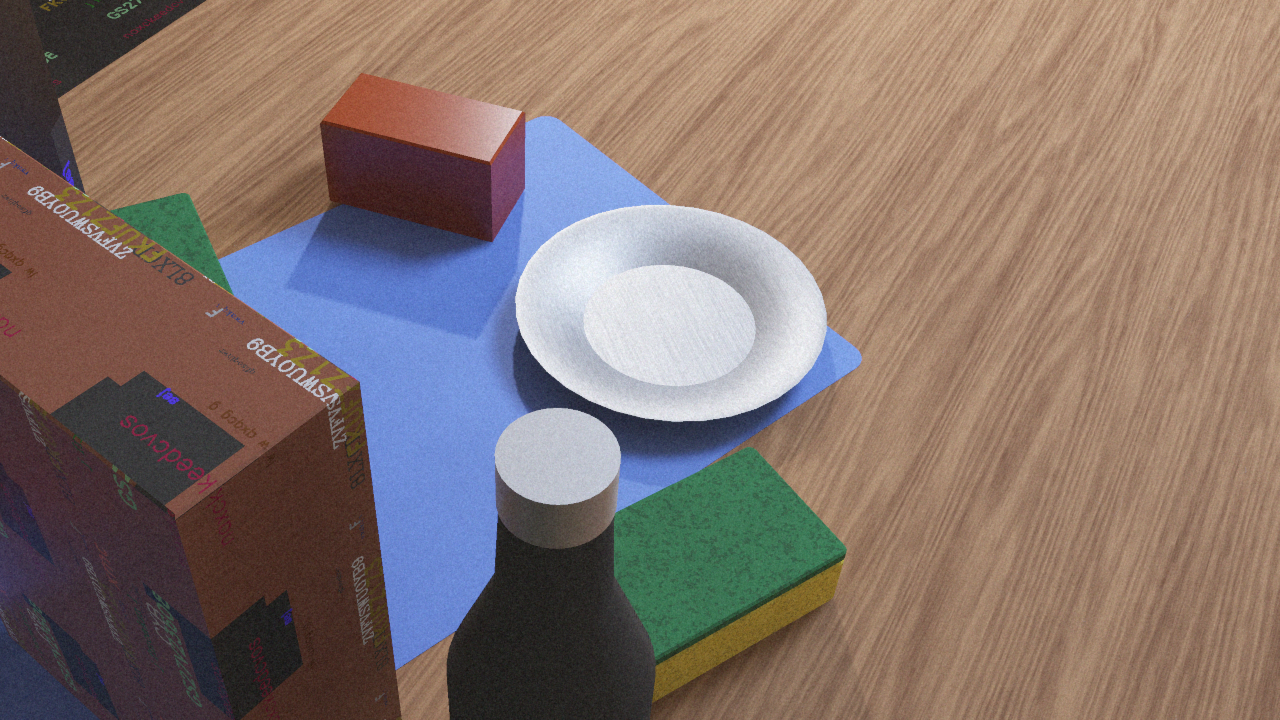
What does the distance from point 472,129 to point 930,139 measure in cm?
28.3

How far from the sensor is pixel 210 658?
0.37 metres

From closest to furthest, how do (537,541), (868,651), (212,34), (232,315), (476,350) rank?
(537,541) < (232,315) < (868,651) < (476,350) < (212,34)

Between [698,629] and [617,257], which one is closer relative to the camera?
[698,629]

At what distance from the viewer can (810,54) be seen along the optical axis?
86.8 cm

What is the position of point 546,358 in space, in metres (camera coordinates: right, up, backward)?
(-0.044, 0.001, -0.643)

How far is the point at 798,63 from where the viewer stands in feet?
2.82

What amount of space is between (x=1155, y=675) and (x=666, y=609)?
0.21 m

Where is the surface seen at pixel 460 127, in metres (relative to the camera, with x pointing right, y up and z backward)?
(-0.093, 0.120, -0.702)

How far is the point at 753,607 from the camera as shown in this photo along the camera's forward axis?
534mm

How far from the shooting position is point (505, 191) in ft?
2.36

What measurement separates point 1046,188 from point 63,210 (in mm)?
563

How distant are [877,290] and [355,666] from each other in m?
0.38

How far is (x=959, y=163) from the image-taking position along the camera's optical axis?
0.80 m

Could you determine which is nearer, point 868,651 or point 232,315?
point 232,315

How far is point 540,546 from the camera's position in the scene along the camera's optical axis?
0.33 m

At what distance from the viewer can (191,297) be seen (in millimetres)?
375
